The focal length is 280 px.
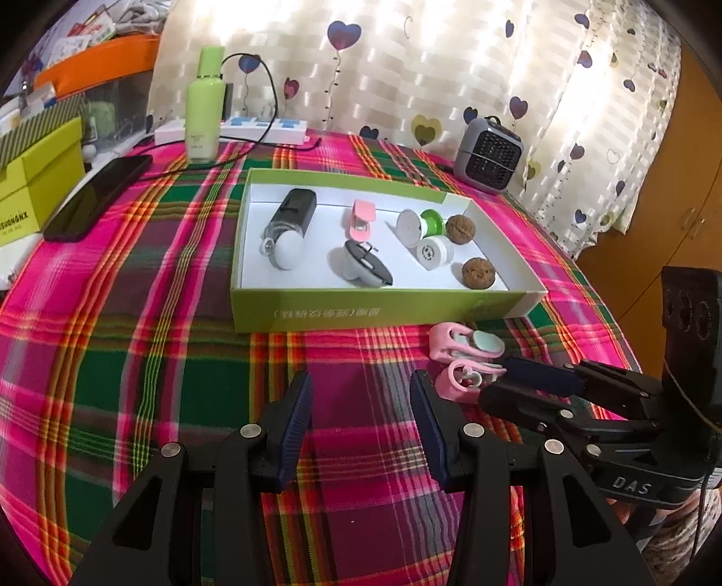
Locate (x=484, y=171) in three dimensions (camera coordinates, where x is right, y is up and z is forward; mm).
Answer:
(221, 240, 418)

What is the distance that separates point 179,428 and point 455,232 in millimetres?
276

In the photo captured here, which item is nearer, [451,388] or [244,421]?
[244,421]

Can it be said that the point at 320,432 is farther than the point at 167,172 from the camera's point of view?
No

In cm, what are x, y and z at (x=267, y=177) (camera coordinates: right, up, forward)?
(-8.2, 11.3, 21.5)

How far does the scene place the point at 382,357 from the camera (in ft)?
0.533

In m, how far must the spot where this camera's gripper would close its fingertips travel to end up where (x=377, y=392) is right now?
0.022

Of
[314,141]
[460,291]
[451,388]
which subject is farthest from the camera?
[314,141]

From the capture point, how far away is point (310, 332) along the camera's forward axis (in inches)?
6.24

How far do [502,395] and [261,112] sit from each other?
61.1cm

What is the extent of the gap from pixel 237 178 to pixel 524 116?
0.676 m

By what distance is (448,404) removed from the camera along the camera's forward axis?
91mm

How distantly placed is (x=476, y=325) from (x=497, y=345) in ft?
0.132

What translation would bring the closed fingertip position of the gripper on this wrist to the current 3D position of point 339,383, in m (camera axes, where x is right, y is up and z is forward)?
(-0.011, -0.006, 0.013)

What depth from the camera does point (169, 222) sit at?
0.623 ft

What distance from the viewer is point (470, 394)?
0.475 feet

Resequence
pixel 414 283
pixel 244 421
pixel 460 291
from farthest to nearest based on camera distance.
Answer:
1. pixel 414 283
2. pixel 460 291
3. pixel 244 421

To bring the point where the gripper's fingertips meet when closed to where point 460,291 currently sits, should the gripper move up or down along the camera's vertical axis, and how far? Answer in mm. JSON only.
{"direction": "up", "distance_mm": 44}

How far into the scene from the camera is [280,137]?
1.159ft

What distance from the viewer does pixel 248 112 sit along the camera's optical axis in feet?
1.443

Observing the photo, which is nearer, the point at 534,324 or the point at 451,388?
the point at 451,388

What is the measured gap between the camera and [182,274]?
16.0 centimetres

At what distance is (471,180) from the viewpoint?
435 mm

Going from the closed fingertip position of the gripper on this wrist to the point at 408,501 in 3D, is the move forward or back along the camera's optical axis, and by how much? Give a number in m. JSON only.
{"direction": "back", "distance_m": 0.021}

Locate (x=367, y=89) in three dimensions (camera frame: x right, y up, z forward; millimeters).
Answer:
(12, 429, 428)

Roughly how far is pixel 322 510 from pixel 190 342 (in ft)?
0.361

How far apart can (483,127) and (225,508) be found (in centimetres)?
52.9
